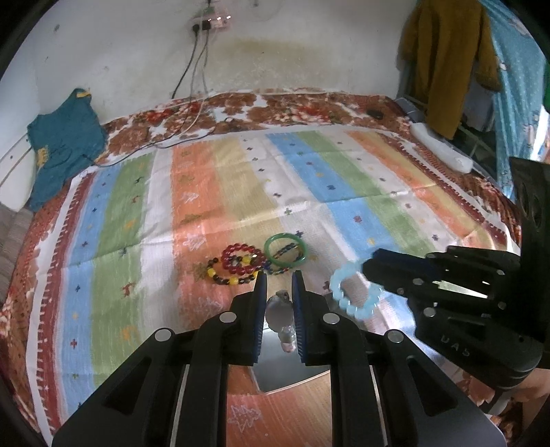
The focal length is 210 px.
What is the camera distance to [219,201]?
1.435ft

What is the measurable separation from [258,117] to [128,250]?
0.687 m

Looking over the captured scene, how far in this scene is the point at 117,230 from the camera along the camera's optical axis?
0.353 meters

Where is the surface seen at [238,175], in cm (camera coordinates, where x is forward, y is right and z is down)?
(50.6, -10.1, -12.8)

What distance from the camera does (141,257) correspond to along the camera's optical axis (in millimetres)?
318

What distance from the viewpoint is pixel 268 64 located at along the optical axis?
2.575ft

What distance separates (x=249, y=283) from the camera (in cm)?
32.2

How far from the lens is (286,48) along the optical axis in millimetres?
741

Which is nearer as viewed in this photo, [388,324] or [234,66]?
[388,324]

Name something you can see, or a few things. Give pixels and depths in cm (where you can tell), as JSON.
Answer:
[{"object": "floral sheet", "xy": [292, 110], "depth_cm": 82.6}, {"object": "striped cloth", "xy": [213, 193], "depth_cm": 45.6}, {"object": "tin", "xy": [292, 371], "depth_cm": 22.8}, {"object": "multicoloured bead strand", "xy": [284, 251]}, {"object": "light blue bead bracelet", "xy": [354, 292]}, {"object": "red bead bracelet", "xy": [242, 258]}]

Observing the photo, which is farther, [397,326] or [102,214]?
[102,214]

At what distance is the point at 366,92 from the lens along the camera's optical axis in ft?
3.324

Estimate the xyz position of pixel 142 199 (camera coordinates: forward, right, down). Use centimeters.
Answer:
(42.1, -32.3, -6.4)

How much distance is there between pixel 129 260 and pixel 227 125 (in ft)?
1.964

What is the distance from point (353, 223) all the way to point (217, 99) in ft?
2.627

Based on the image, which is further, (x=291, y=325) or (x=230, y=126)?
(x=230, y=126)

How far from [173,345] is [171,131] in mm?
806

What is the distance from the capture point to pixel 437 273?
0.115 meters
